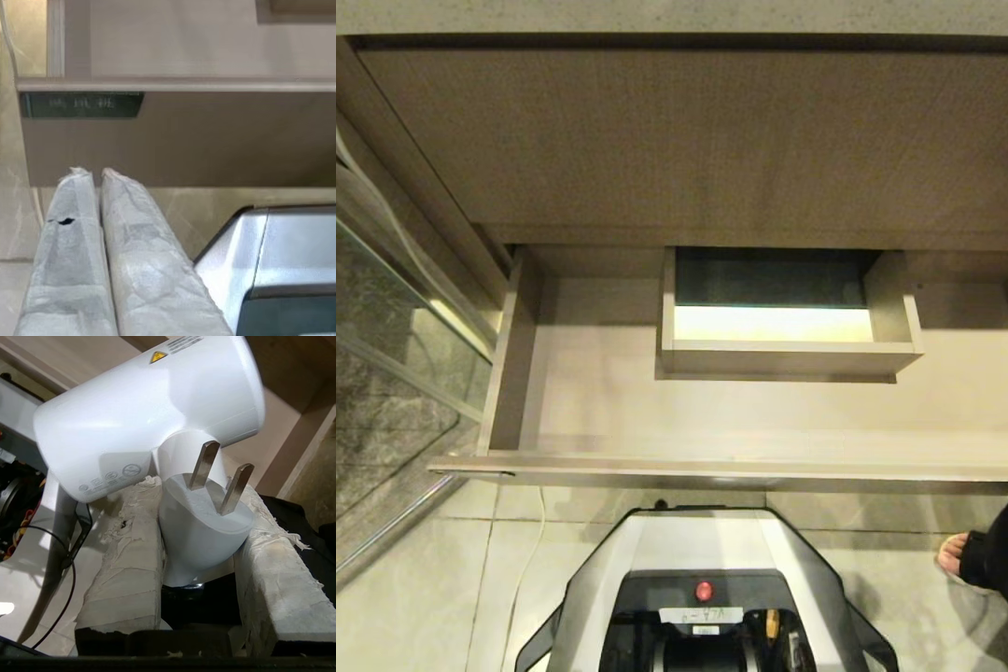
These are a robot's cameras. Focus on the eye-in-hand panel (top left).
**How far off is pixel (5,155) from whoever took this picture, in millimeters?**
795 millimeters

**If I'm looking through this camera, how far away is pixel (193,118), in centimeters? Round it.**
48 centimeters

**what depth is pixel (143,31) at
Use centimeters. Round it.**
66 centimeters

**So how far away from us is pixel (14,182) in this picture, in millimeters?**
783 millimeters

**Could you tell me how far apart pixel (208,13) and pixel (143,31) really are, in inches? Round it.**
3 inches

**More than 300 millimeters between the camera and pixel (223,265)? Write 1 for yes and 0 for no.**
1

